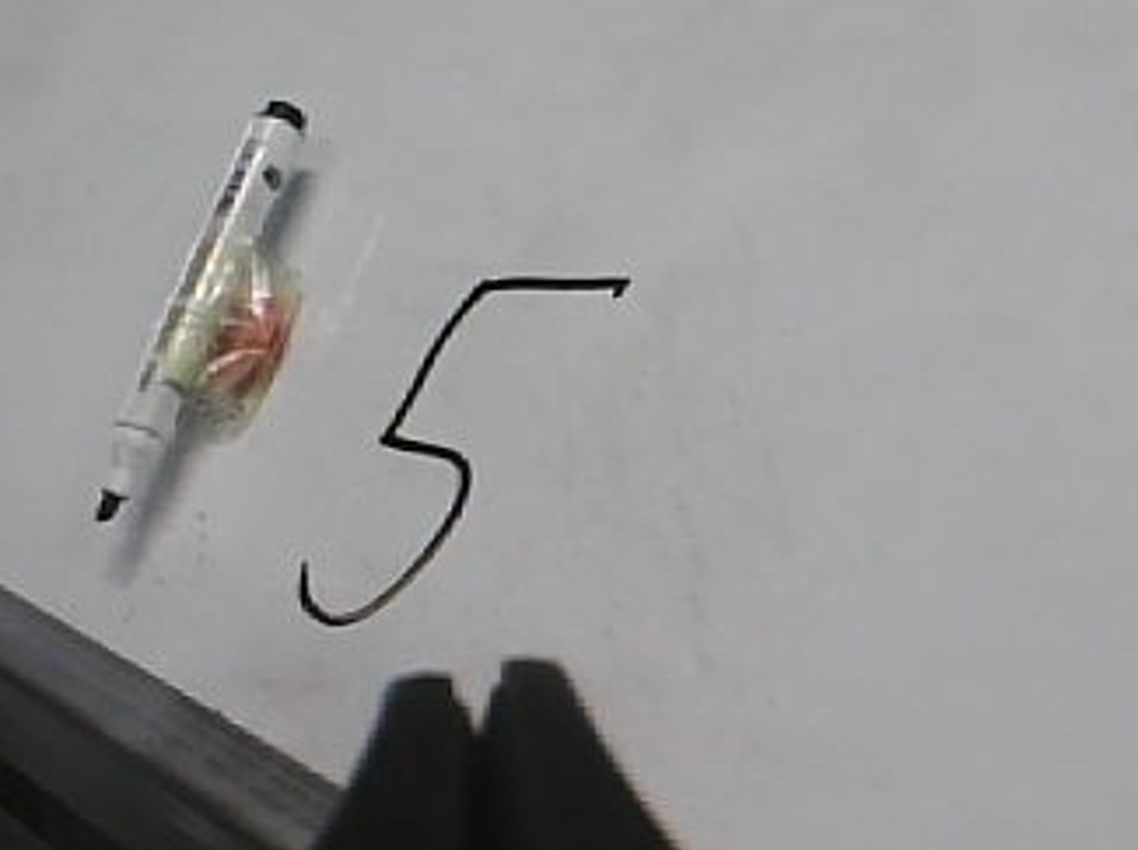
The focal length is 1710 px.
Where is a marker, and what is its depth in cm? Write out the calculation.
Position in the image: (267, 159)
Opposite edges: (105, 518), (290, 102)
Apparent span = √((290 - 105)² + (518 - 102)²) = 455 px
Physical span ≈ 13.2 cm
Depth = focal length · physical span / apparent span = 1710 · 13.2 / 455 = 49.6 cm
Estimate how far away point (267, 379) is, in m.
0.481
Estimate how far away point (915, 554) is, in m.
0.343
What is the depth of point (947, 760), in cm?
31.7
